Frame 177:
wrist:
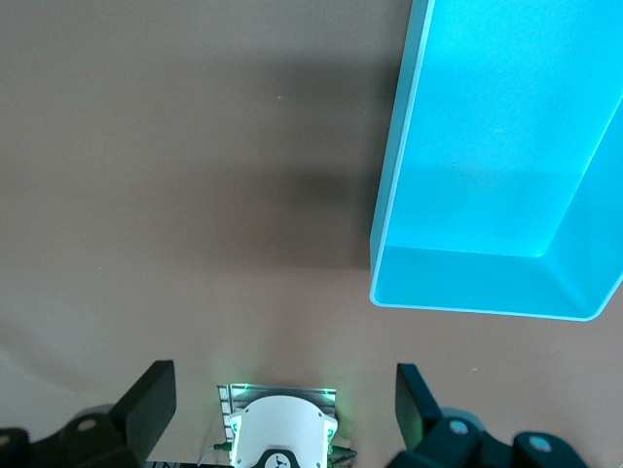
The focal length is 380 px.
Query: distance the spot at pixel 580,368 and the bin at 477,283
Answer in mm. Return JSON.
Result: {"result_mm": 321}
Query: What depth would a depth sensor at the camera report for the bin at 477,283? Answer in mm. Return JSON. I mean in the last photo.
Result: {"result_mm": 419}
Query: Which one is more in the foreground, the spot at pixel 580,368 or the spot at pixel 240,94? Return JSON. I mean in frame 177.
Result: {"result": "spot at pixel 240,94"}
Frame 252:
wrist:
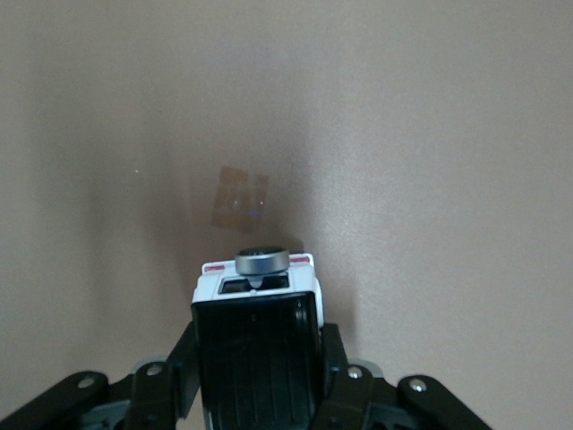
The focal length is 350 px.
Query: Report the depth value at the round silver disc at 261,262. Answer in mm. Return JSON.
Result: {"result_mm": 139}
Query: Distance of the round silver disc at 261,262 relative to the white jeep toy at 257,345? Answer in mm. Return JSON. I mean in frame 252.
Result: {"result_mm": 31}
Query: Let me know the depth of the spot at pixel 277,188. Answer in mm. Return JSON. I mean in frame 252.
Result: {"result_mm": 167}
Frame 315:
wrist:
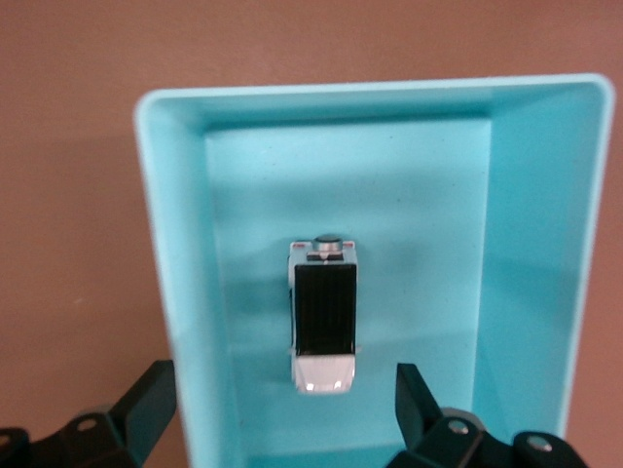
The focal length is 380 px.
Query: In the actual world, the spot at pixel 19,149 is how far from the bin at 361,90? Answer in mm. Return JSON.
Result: {"result_mm": 254}
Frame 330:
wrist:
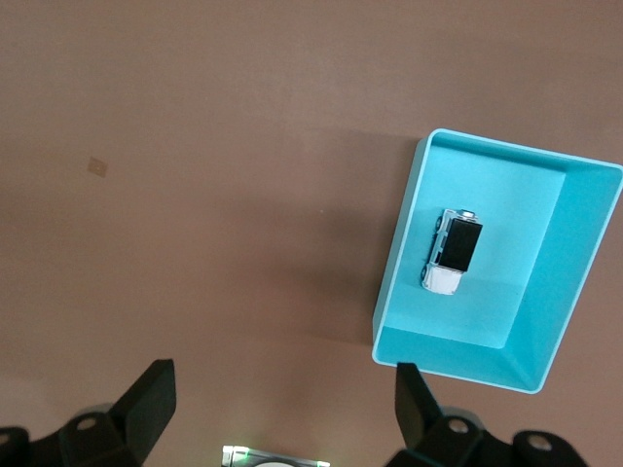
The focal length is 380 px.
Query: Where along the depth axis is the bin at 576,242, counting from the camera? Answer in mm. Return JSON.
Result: {"result_mm": 498}
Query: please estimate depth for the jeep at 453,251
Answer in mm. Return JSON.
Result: {"result_mm": 528}
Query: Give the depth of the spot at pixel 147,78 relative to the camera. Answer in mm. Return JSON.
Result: {"result_mm": 544}
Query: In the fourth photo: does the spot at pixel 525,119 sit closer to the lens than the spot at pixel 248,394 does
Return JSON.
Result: {"result": true}
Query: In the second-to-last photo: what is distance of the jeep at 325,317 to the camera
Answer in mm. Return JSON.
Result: {"result_mm": 265}
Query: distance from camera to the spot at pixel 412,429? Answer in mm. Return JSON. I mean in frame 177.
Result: {"result_mm": 122}
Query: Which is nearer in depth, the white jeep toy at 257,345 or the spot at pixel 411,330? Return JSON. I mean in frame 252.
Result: {"result": "white jeep toy at 257,345"}
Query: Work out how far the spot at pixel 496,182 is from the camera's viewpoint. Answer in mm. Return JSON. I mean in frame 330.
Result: {"result_mm": 553}
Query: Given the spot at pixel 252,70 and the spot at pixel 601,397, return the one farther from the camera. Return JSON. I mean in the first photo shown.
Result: {"result": "spot at pixel 601,397"}
